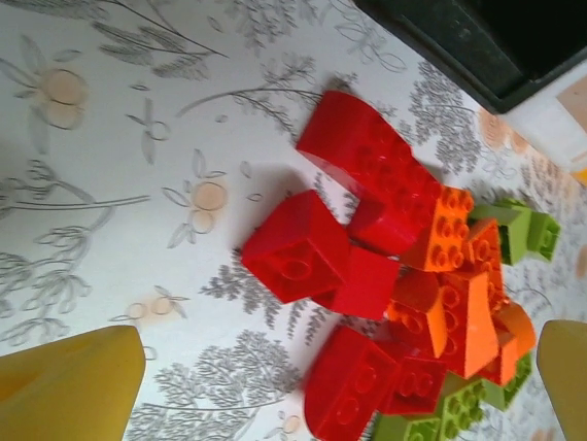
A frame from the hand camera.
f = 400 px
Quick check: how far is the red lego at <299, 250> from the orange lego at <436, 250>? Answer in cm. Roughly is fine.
9 centimeters
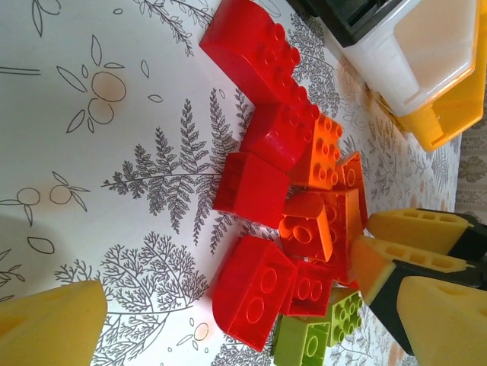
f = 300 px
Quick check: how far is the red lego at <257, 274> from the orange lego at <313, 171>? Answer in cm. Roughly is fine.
7 centimeters
